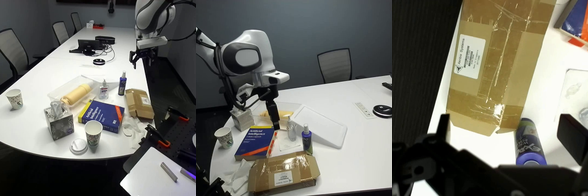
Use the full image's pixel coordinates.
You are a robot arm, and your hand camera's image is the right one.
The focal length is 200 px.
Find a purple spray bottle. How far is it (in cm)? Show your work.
Pixel: (529, 142)
Edges: (514, 142), (539, 141)
Size in the image = √((539 - 514)² + (142 - 141)²) = 25 px
Real size ≈ 4.5 cm
Distance from the camera = focal length × real size / size in the image = 200 × 4.5 / 25 = 36.0 cm
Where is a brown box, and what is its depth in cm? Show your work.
Pixel: (494, 62)
Edges: (454, 48), (534, 71)
Size in the image = √((534 - 454)² + (71 - 48)²) = 83 px
Real size ≈ 15.7 cm
Distance from the camera = focal length × real size / size in the image = 200 × 15.7 / 83 = 37.8 cm
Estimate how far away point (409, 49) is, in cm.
127.6
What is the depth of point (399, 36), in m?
1.258
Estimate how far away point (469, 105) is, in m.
0.432
